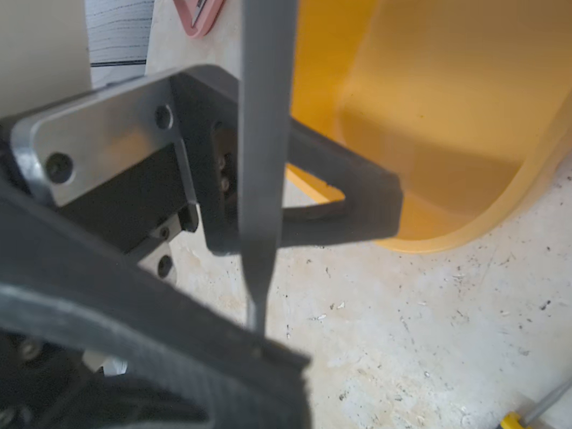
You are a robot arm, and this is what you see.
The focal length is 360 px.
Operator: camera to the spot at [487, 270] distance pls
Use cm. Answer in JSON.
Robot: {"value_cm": 20.3}
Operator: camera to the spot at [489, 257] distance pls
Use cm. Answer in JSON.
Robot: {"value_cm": 20.2}
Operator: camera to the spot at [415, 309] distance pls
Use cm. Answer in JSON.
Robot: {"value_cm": 23.1}
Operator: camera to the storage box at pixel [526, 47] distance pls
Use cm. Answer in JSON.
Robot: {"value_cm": 19.2}
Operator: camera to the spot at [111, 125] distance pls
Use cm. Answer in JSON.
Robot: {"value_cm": 8.9}
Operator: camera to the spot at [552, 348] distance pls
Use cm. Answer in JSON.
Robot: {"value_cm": 18.3}
